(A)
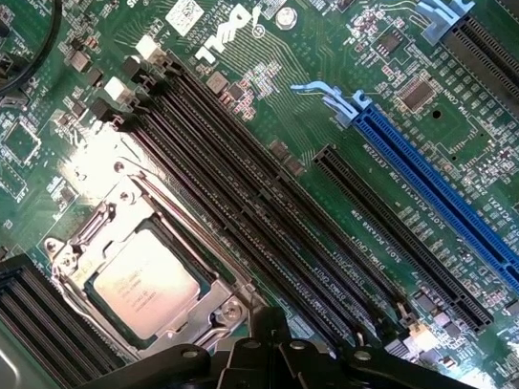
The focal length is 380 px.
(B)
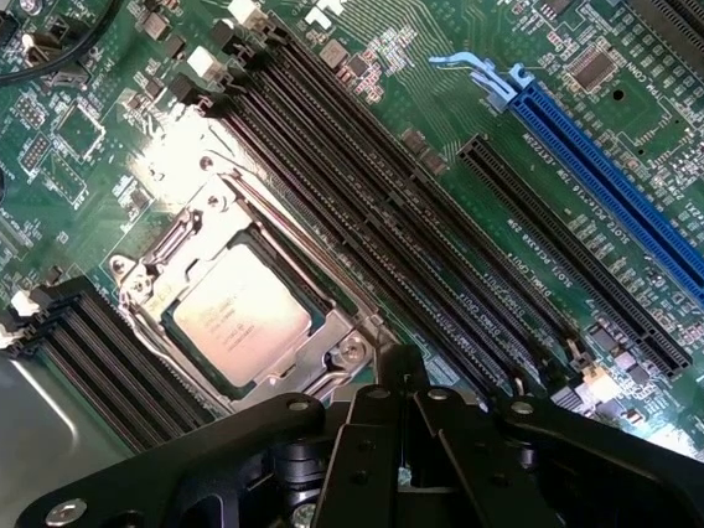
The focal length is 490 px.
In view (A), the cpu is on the left.
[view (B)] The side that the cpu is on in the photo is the left.
